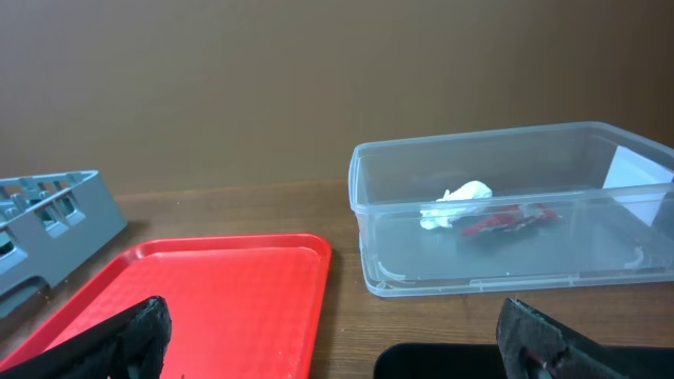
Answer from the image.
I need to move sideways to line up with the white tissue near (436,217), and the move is 3.6 in right.
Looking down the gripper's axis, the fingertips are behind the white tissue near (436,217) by 7.8 in.
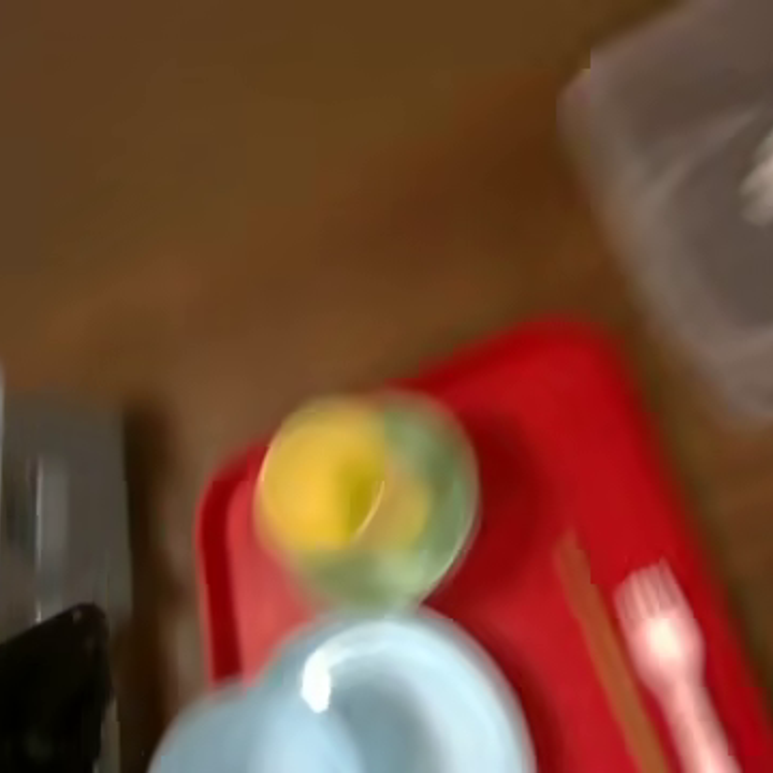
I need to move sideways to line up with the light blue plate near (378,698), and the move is 1.6 in left.
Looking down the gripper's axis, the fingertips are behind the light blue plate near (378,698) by 8.6 in.
